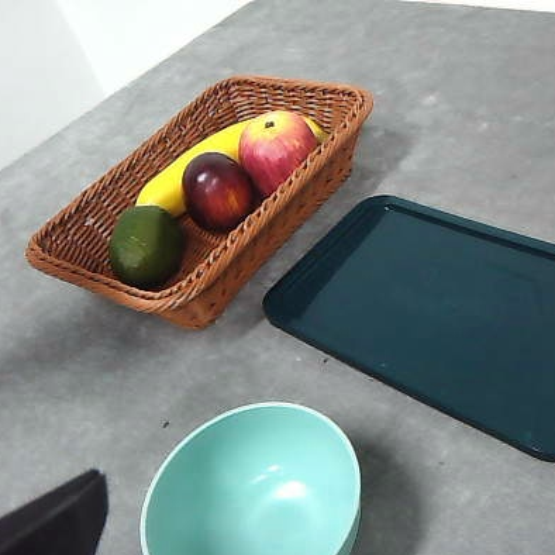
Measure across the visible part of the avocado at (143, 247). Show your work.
True span ≈ 5.9 cm
Endpoints: (109, 247), (183, 247)
Span in the image = 183 − 109 = 74 px
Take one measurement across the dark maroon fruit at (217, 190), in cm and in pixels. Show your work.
True span ≈ 6.1 cm
Endpoints: (191, 216), (241, 167)
Span in the image = √((241 − 191)² + (216 − 167)²) = 70 px
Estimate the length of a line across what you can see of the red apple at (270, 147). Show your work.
True span ≈ 6.8 cm
Endpoints: (247, 171), (303, 115)
Span in the image = √((303 − 247)² + (171 − 115)²) = 79 px
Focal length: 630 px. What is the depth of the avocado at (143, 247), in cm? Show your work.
Depth = focal length × true span / span in the image = 630 × 5.9 / 74 = 50.2 cm
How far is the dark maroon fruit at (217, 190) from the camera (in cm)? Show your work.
Depth = focal length × true span / span in the image = 630 × 6.1 / 70 = 54.9 cm
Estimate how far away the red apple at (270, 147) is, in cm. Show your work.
Depth = focal length × true span / span in the image = 630 × 6.8 / 79 = 54.2 cm
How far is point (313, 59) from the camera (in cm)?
78.4
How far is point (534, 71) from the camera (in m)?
0.655
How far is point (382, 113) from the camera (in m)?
0.668
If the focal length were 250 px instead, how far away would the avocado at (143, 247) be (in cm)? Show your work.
Depth = focal length × true span / span in the image = 250 × 5.9 / 74 = 19.9 cm
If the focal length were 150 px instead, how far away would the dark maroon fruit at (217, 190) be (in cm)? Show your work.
Depth = focal length × true span / span in the image = 150 × 6.1 / 70 = 13.1 cm
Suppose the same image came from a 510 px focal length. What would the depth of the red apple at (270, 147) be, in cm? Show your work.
Depth = focal length × true span / span in the image = 510 × 6.8 / 79 = 43.9 cm
